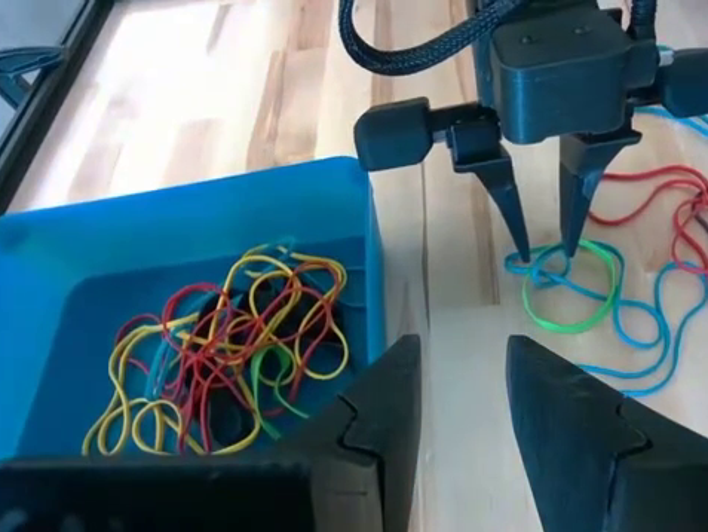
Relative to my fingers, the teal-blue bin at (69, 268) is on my left.
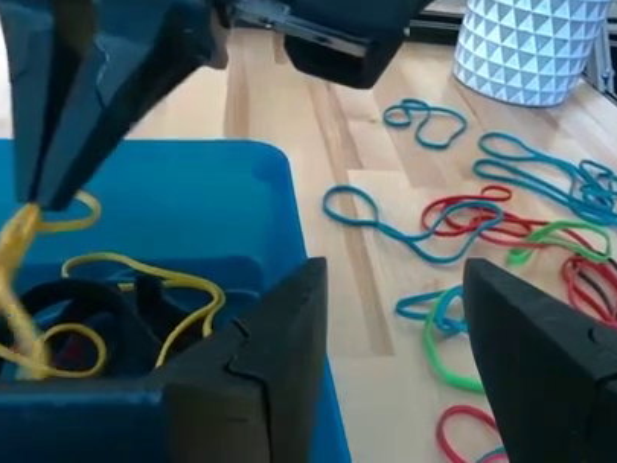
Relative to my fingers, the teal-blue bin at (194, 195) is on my left.
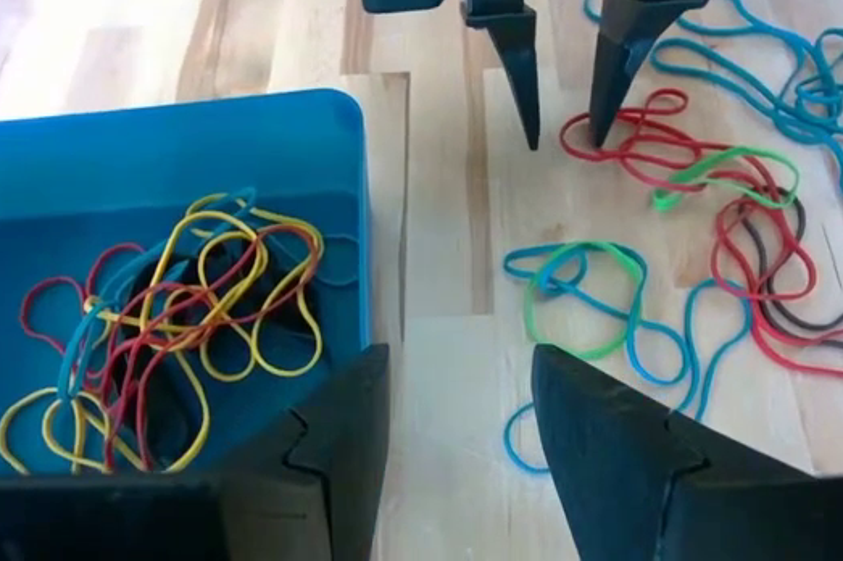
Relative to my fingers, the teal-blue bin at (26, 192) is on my left.
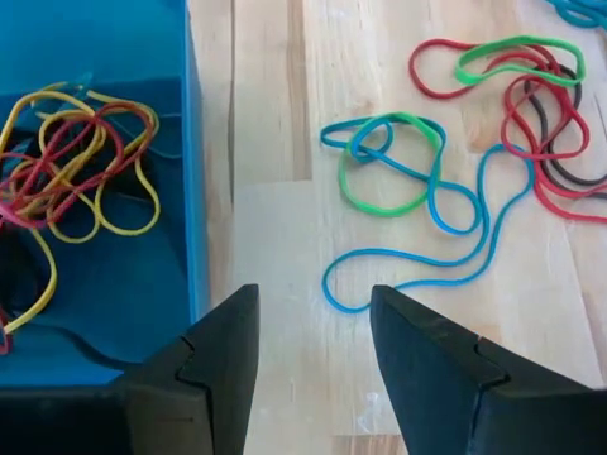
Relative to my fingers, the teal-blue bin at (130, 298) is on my left.
